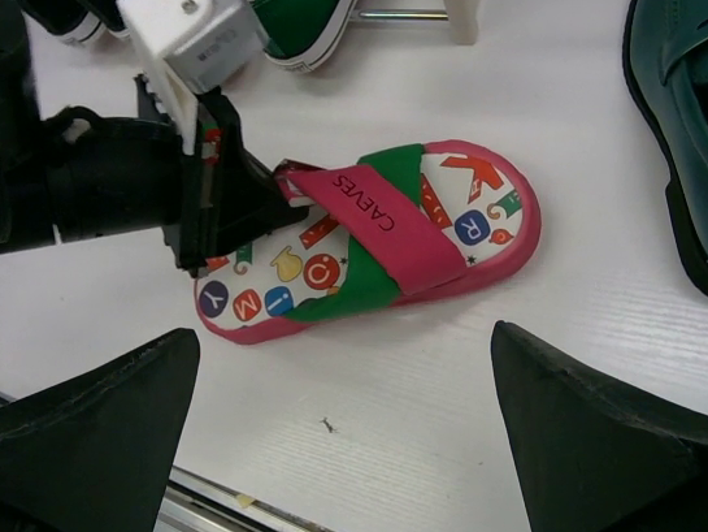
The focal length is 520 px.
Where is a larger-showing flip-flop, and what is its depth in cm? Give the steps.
Position in the image: (429, 221)
Opposite edges: (346, 167), (380, 308)
Size in the image = √((380 - 346)² + (308 - 167)²) = 145 px
True size ≈ 9.1 cm
Distance = focal length × true size / size in the image = 520 × 9.1 / 145 = 32.6 cm
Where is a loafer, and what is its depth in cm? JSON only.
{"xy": [700, 20], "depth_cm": 29.5}
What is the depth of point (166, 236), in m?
0.30
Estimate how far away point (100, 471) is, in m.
0.09
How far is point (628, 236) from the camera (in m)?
0.34
